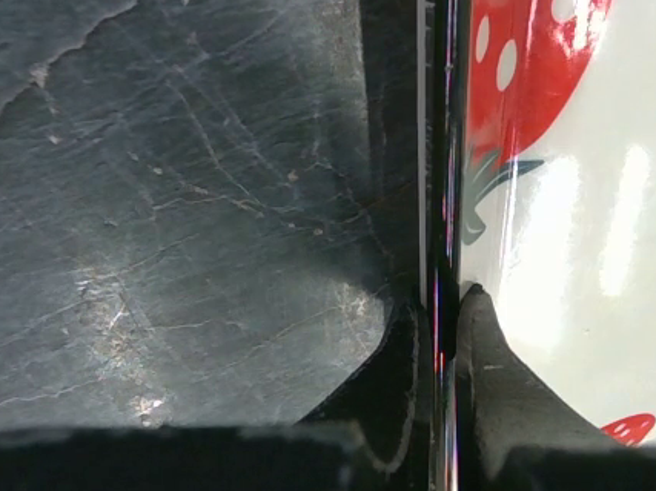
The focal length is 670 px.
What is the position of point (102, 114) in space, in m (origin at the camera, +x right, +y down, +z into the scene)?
(-0.032, -0.019, 0.103)

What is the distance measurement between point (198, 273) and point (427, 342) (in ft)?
0.15

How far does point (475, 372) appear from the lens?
95mm

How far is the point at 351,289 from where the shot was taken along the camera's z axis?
0.471 feet

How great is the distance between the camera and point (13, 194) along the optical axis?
108mm

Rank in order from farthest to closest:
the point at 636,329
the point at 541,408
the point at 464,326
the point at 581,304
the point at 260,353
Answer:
the point at 636,329
the point at 581,304
the point at 260,353
the point at 464,326
the point at 541,408

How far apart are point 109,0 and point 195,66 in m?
0.01

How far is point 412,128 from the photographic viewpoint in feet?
0.40

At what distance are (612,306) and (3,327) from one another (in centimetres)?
14.7

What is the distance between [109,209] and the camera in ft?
0.38

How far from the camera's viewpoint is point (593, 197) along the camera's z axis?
0.15m

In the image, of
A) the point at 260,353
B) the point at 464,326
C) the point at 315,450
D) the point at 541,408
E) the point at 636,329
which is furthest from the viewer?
the point at 636,329

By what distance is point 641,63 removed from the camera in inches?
4.90

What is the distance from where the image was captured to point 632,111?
0.13 metres

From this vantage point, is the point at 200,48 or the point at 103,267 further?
the point at 103,267

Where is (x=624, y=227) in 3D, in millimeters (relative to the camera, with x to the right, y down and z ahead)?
(75, -4, 159)

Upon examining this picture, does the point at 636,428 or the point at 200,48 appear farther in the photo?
the point at 636,428

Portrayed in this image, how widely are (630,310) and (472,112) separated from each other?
10.4 centimetres

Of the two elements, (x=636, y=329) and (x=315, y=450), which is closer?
(x=315, y=450)

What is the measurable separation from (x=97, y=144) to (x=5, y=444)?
75 mm

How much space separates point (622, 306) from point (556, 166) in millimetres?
70

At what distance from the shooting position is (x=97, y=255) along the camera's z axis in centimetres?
12.0

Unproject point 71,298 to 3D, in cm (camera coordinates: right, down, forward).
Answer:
(-4.3, 0.9, 12.4)
